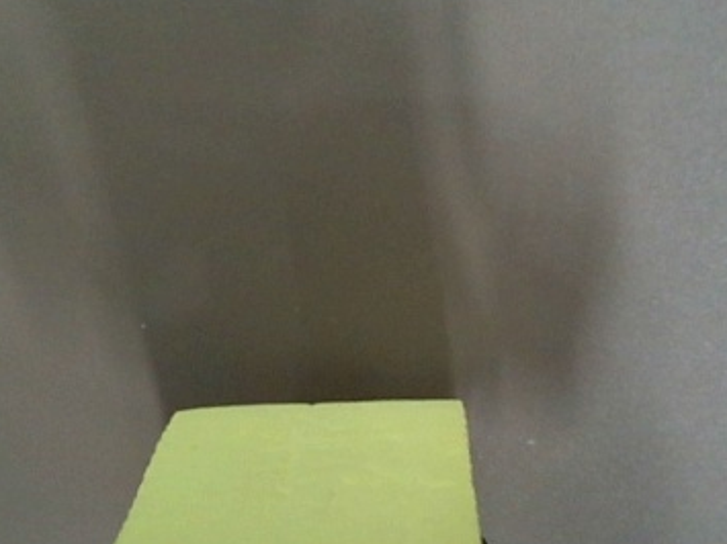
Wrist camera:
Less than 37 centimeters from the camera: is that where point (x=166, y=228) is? yes
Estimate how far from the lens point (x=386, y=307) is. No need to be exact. 18 centimeters
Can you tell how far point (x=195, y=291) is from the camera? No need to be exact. 19 centimeters
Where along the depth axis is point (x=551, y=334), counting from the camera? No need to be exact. 17 centimeters
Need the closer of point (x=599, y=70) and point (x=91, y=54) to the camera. point (x=599, y=70)
